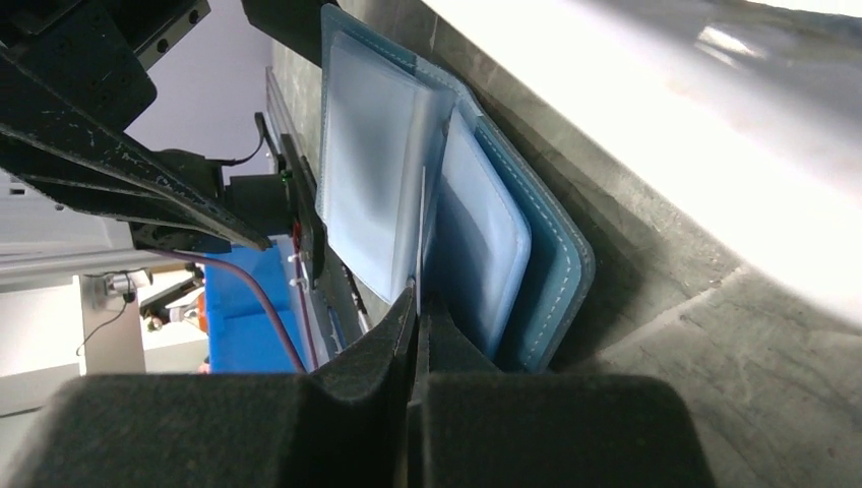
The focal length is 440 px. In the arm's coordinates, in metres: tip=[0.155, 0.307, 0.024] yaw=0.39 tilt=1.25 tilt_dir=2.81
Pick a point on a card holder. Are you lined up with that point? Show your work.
Card holder: at (550, 264)
Spot straight below the gripper: (460, 292)
Error right in the image ~ 0.055 m
Error up in the image ~ 0.023 m
Image right, in the arm's axes = (cos(yaw), sin(yaw)) = (cos(0.39), sin(0.39)) = (0.925, 0.380)
Image up, in the arm's axes = (-sin(yaw), cos(yaw)) = (-0.380, 0.925)
Move = error right * image right + error up * image up = 0.055 * (0.925, 0.380) + 0.023 * (-0.380, 0.925) = (0.042, 0.042) m
Goal = tip + move = (0.155, 0.307) + (0.042, 0.042) = (0.197, 0.349) m
Length of the move = sqrt(0.042**2 + 0.042**2) = 0.059 m
Lined up (within 0.02 m)? 0.059 >= 0.02, so no
